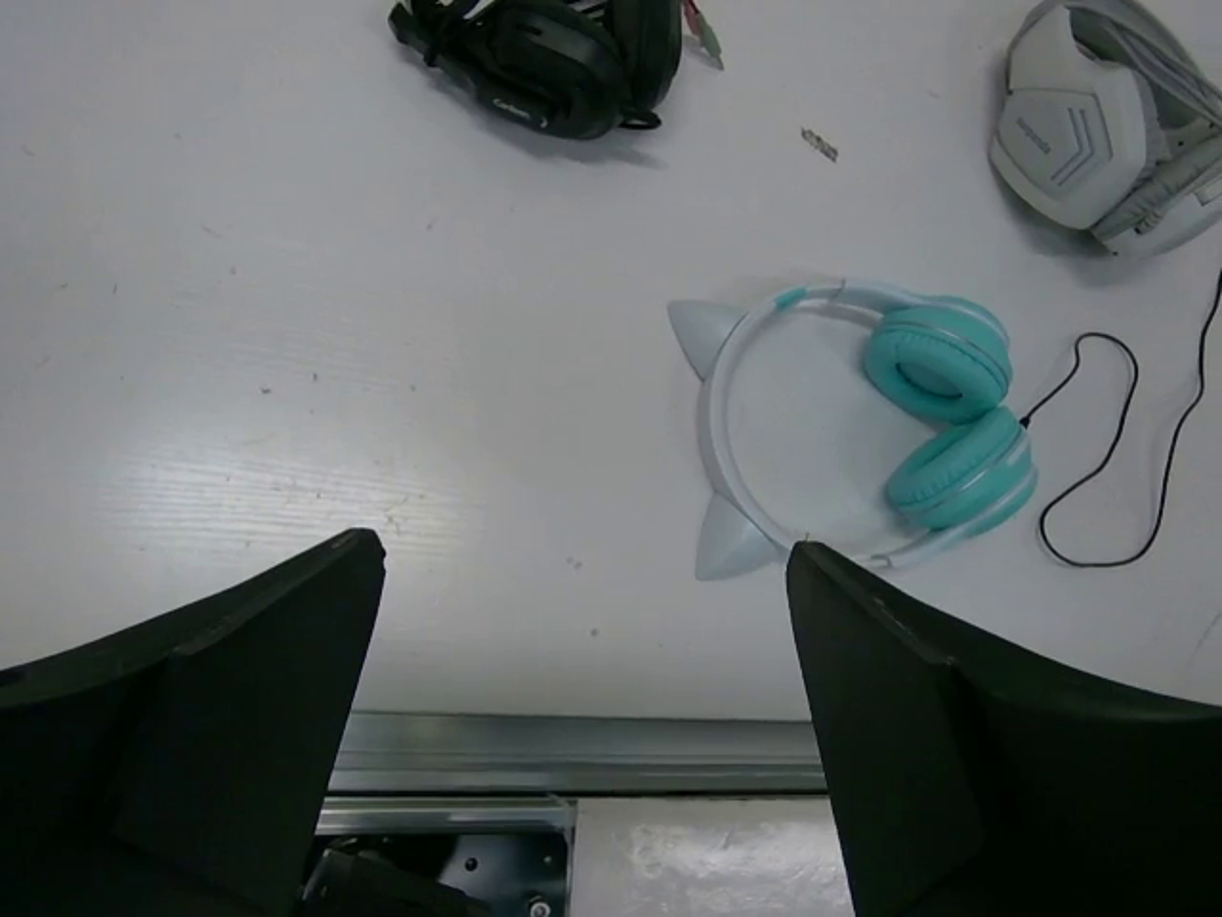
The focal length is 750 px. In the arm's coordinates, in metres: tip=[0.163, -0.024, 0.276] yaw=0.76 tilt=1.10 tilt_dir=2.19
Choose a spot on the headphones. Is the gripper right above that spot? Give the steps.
Headphones: pixel (566, 75)
Where the gripper would land: (462, 588)
Error right in the image ≈ 0.038 m
Error up in the image ≈ 0.276 m
Image right, in the arm's axes = (cos(yaw), sin(yaw)) = (cos(0.76), sin(0.76)) = (0.725, 0.689)
Image up, in the arm's axes = (-sin(yaw), cos(yaw)) = (-0.689, 0.725)
Move = error right × image right + error up × image up = 0.038 × (0.725, 0.689) + 0.276 × (-0.689, 0.725) = (-0.163, 0.226) m
Goal = tip + move = (0.163, -0.024) + (-0.163, 0.226) = (0.000, 0.202) m
Distance to move = √((-0.163)² + 0.226²) = 0.279 m
Lined up (within 0.02 m)? 0.279 ≥ 0.02, so no
